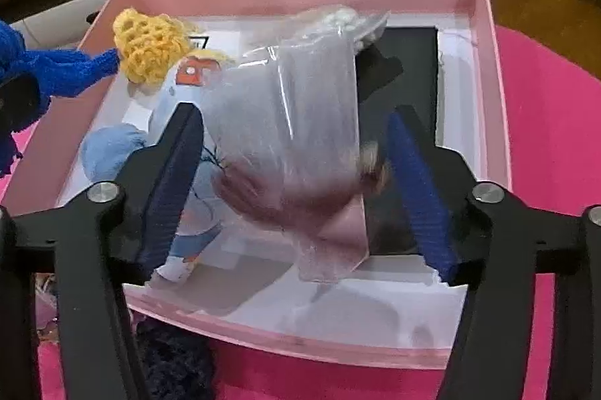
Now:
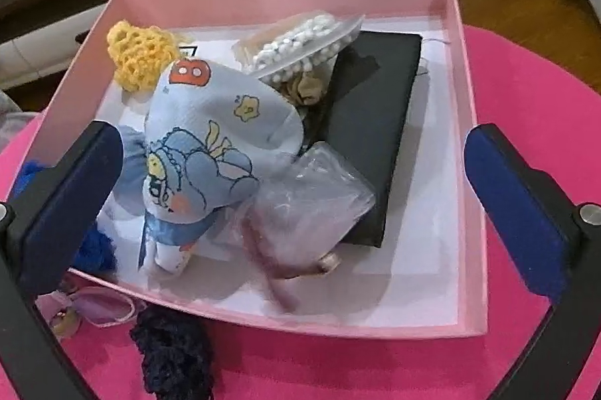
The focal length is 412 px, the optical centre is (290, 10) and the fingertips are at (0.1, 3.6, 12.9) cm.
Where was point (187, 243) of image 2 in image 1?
[191, 254]
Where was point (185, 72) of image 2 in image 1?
[193, 72]
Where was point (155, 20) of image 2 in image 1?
[165, 8]
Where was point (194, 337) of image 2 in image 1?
[197, 351]
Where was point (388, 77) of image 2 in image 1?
[410, 78]
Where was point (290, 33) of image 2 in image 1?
[310, 28]
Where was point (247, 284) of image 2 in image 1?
[254, 297]
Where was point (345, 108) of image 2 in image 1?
[368, 112]
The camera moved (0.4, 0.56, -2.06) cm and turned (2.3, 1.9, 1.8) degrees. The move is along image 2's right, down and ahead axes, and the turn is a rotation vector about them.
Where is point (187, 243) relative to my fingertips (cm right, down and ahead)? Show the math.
Same point in image 1: (191, 254)
Lens distortion: too large to triangulate
Depth by eye ~ 18.5 cm
Right of the camera ~ -5.4 cm
Down from the camera ~ 12.2 cm
Offset = (right, down, depth) - fingertips = (-5.4, 12.2, 18.5) - (0.1, 3.6, 12.9) = (-5.5, 8.6, 5.6) cm
Would the fingertips close on that exact spot? no
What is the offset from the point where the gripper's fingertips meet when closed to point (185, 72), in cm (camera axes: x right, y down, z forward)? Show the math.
Same point in image 1: (193, 72)
Lens distortion: small
Without the rotation = (193, 72) rotated by (-2.3, -1.9, -1.8) degrees = (180, 93)
Parallax in y = 93 - 72 = 21 px
Pixels from centre = 93 - 10 = 83 px
Depth = (focal length * move down - pixels from centre * move ahead) / parallax = (412 * 0.56 - 83 * (-2.06)) / 21 = (230.72 - (-170.98)) / 21 = 401.7 / 21 = 19.1 cm
Right of the camera ~ -5.0 cm
Down from the camera ~ 3.0 cm
Offset = (right, down, depth) - fingertips = (-5.0, 3.0, 19.1) - (0.1, 3.6, 12.9) = (-5.1, -0.6, 6.2) cm
Would the fingertips close on that exact spot? no
